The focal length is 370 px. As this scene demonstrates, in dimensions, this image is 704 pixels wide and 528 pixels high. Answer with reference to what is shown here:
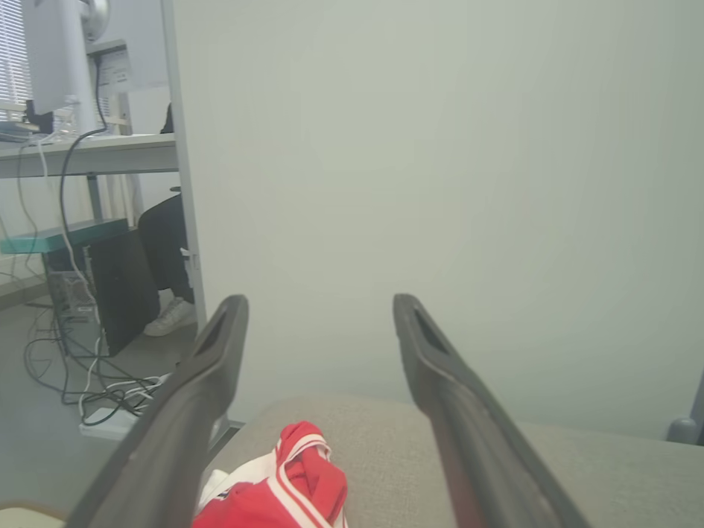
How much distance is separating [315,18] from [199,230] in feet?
1.534

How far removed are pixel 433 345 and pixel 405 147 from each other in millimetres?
626

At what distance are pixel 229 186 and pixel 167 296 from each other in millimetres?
1294

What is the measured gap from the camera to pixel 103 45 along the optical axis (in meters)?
0.965

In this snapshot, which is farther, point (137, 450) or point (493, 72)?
point (493, 72)

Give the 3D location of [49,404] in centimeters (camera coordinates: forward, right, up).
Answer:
(108.3, -99.2, -45.9)

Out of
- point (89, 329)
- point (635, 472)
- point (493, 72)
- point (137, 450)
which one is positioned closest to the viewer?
point (137, 450)

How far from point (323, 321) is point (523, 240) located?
408 mm

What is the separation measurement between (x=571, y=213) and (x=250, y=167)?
58.4 centimetres

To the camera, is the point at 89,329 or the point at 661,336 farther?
the point at 89,329

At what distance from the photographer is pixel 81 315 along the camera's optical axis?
1.289 m

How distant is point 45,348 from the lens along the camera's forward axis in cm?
145.9

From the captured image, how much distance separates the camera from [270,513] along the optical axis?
0.758ft

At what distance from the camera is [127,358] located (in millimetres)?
1394

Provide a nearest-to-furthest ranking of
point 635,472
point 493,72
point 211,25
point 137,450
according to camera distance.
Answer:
1. point 137,450
2. point 635,472
3. point 493,72
4. point 211,25

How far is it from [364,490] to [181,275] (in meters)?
1.554

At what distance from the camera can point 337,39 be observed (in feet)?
2.122

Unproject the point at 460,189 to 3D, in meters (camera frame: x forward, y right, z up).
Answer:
(0.662, 0.188, 0.130)

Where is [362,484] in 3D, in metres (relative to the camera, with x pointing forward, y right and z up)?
(0.348, 0.010, -0.216)

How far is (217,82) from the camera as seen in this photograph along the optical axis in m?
0.705

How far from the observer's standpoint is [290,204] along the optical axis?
731 millimetres

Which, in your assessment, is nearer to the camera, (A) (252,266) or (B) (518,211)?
(B) (518,211)

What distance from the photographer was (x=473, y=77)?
2.035ft
